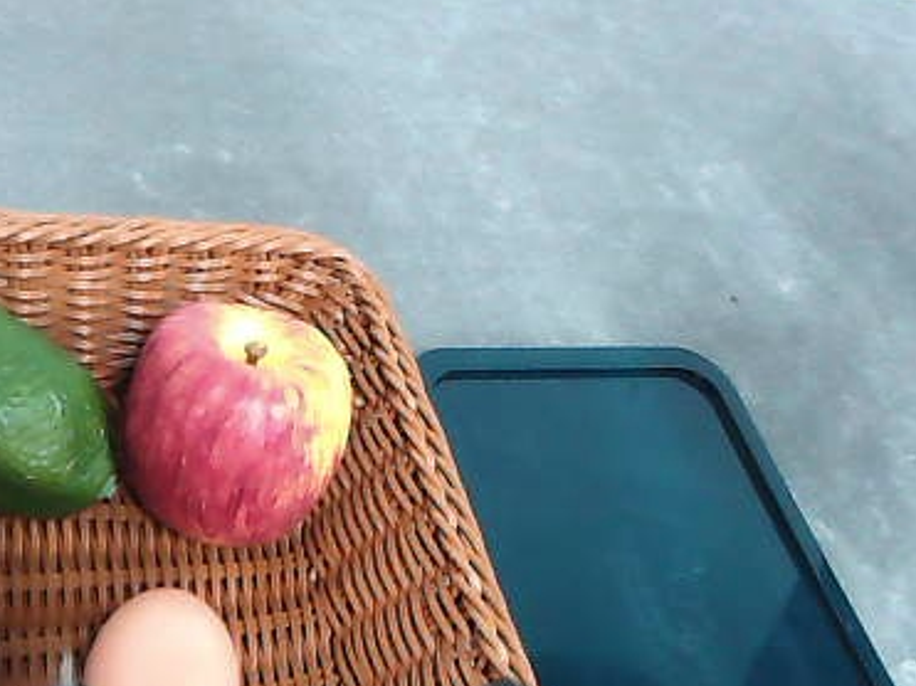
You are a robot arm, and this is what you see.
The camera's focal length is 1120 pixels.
the red apple seen at x=240, y=400 real width - 7 cm.
